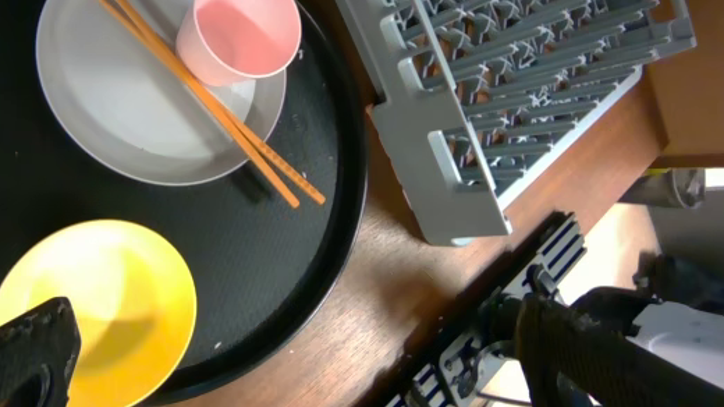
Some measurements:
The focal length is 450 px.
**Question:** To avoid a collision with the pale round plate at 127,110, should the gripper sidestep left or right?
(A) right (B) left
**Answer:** A

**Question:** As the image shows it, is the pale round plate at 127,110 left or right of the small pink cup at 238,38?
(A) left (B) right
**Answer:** A

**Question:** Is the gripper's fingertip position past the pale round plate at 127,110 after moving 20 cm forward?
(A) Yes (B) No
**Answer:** B

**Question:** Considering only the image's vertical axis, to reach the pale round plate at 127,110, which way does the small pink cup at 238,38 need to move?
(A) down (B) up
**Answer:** A

